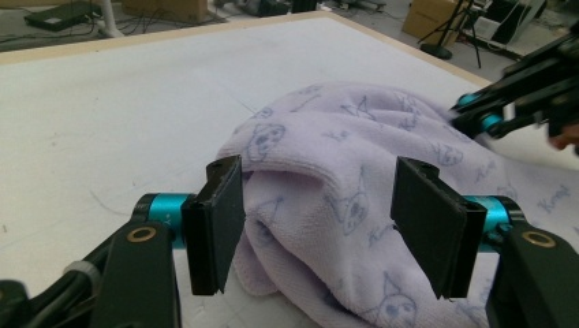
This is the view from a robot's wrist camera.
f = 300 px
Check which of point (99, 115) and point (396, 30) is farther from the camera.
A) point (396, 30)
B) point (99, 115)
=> A)
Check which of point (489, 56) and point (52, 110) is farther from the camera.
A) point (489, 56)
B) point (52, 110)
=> A)
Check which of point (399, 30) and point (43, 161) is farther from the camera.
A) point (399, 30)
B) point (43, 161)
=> A)
